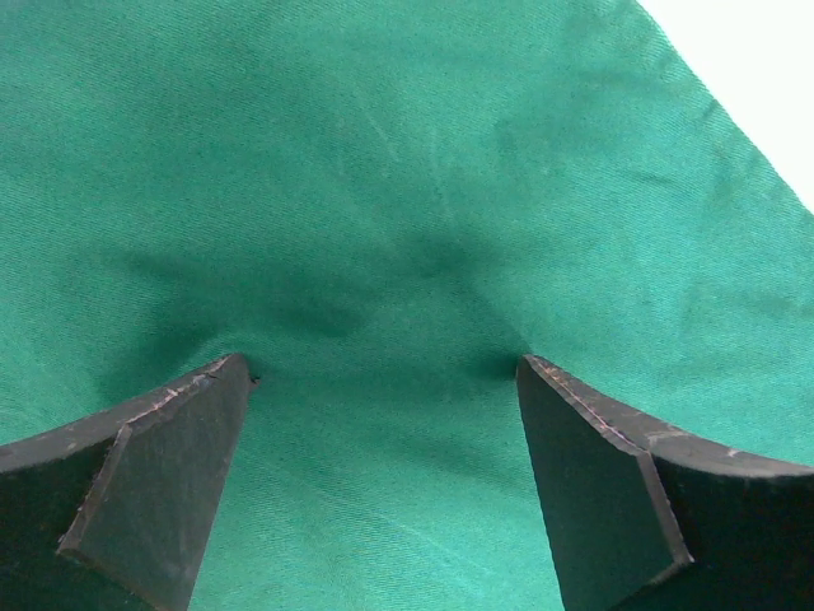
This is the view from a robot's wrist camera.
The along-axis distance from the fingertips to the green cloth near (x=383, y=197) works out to 37 millimetres.
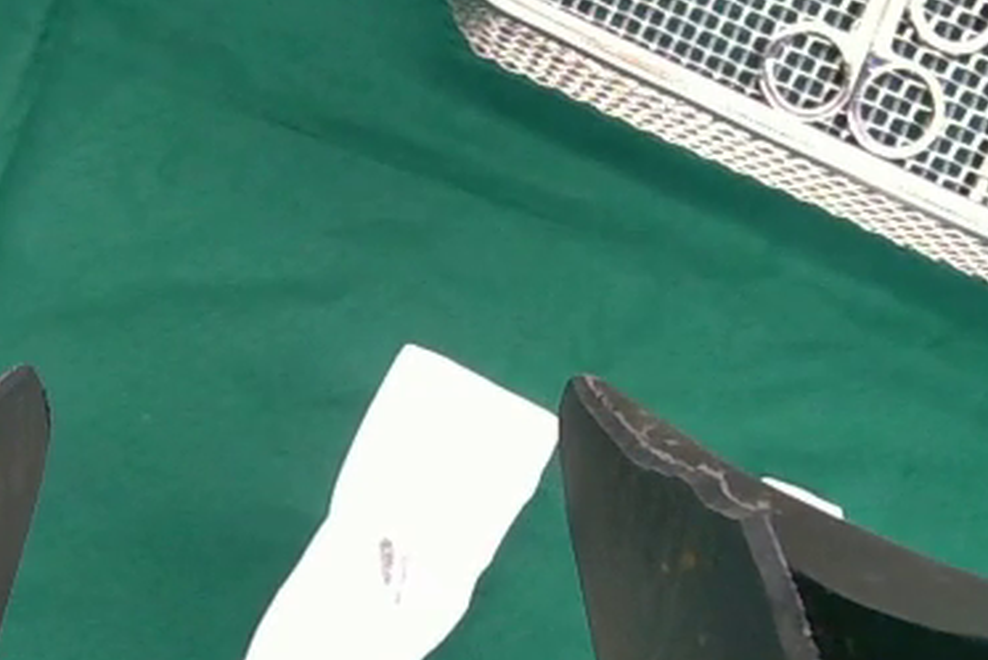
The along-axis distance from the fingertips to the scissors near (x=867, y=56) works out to 155 millimetres.
